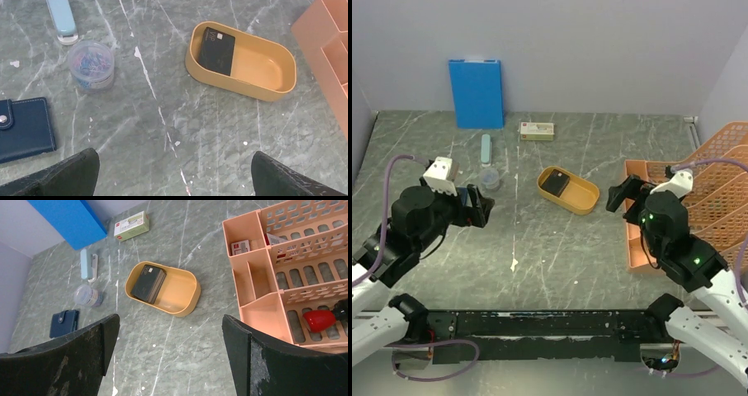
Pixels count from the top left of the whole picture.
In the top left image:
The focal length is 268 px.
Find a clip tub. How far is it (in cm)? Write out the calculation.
Location: (90, 64)
Edge pixels: (91, 40), (91, 90)
Span in the image = 90 - 40 = 50 px
True span ≈ 6.7 cm
Depth = focal length · true span / span in the image = 268 · 6.7 / 50 = 35.9 cm
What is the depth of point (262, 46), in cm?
48.0
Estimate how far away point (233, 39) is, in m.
0.46
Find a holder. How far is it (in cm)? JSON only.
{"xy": [4, 132], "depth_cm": 32.8}
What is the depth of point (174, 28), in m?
0.48
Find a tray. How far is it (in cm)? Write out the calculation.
Location: (269, 70)
Edge pixels: (188, 46), (296, 78)
Span in the image = √((296 - 188)² + (78 - 46)²) = 113 px
True span ≈ 19.3 cm
Depth = focal length · true span / span in the image = 268 · 19.3 / 113 = 45.8 cm
